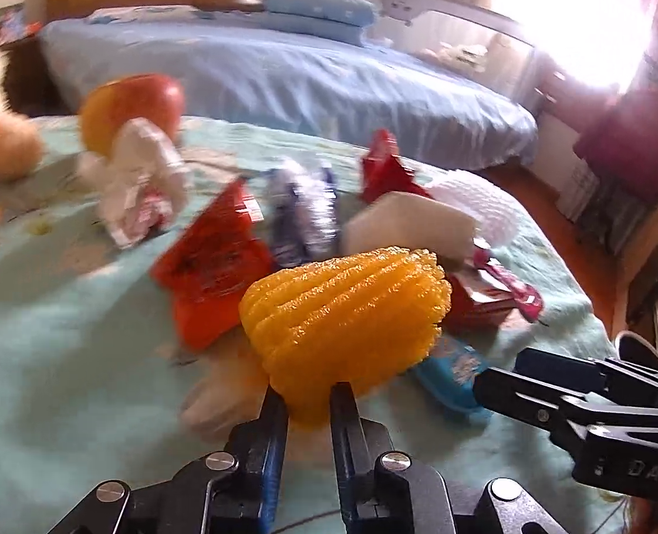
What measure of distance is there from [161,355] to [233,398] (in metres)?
0.04

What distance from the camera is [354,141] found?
579 millimetres

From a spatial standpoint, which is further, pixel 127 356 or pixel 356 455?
pixel 127 356

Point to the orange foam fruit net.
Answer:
(346, 322)

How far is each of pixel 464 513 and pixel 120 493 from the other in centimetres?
7.5

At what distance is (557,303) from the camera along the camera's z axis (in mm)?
257

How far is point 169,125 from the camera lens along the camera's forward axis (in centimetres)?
25.1

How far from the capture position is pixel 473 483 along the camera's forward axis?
0.442 feet

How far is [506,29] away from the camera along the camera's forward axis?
4.741ft

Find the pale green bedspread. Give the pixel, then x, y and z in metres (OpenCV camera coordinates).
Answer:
(29,327), at (-0.148, 0.026, 0.133)

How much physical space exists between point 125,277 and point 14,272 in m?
0.08

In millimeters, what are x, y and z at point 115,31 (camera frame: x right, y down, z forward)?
(-566, -674, 716)

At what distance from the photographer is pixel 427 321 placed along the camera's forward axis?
117mm

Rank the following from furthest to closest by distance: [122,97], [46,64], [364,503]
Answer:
[46,64]
[122,97]
[364,503]

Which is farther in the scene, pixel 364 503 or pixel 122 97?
pixel 122 97

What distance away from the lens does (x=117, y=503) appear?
0.05 m

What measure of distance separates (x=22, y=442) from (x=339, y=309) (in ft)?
0.46

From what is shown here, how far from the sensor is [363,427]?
9.0 centimetres

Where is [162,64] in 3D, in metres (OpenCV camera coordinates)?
(-0.229, -0.296, 0.420)
